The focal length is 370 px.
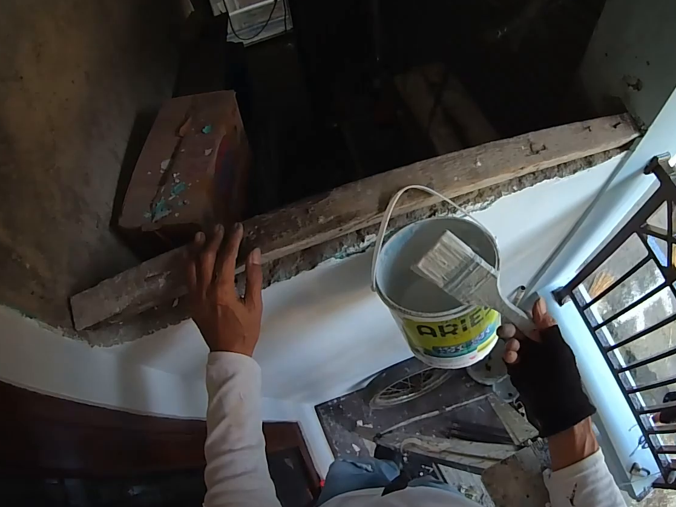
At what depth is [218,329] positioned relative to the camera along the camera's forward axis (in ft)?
1.493

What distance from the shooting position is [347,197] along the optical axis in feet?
1.664

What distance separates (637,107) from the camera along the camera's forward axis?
19.36 inches

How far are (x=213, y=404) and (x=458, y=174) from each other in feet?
1.510

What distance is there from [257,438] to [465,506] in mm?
274

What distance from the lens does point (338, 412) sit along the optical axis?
2.136 metres

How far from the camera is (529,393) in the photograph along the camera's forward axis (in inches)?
16.38

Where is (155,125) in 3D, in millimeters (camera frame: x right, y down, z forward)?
(-481, -302, 819)

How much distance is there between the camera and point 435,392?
2.040m

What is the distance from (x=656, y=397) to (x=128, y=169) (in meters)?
3.001

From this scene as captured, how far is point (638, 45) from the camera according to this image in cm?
42.4

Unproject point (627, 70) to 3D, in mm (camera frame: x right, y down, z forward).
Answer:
(517, -356, 478)

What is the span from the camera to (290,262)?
0.578m

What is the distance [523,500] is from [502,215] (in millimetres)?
494

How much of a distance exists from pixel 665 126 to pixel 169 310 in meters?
0.989

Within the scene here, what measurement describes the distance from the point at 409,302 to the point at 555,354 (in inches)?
12.04

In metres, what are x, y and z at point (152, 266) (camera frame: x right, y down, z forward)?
(-0.284, 0.020, 0.510)

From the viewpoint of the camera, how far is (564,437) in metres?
0.360
